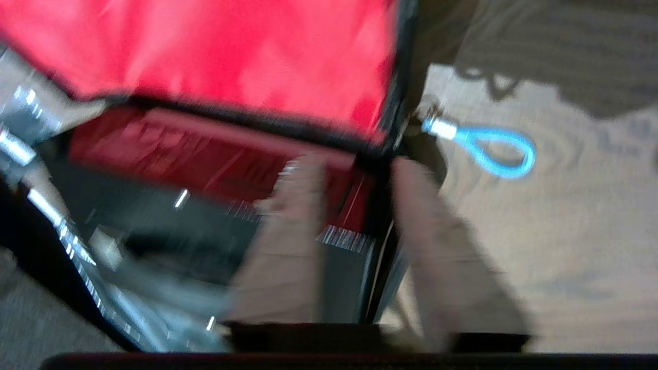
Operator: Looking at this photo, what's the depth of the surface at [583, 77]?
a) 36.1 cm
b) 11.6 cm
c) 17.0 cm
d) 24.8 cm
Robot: d
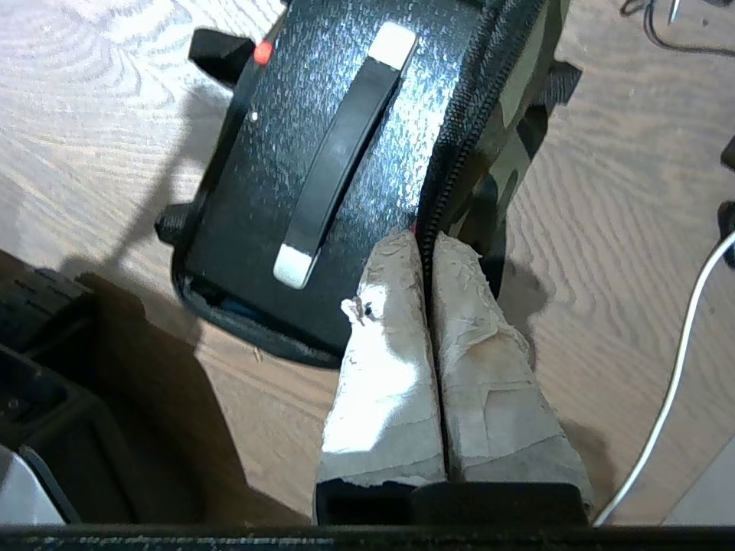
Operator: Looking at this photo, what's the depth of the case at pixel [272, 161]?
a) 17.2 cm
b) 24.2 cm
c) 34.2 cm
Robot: c
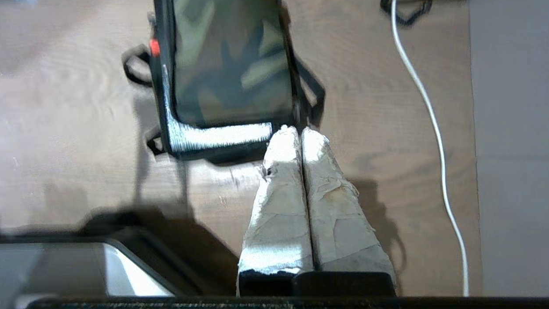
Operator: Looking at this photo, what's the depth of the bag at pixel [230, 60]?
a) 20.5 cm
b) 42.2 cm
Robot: b
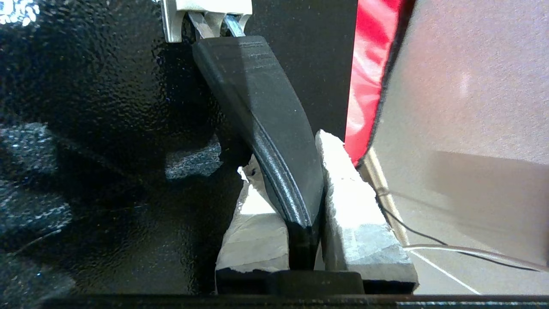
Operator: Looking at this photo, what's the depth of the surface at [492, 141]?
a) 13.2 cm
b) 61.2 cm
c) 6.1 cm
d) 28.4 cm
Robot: d
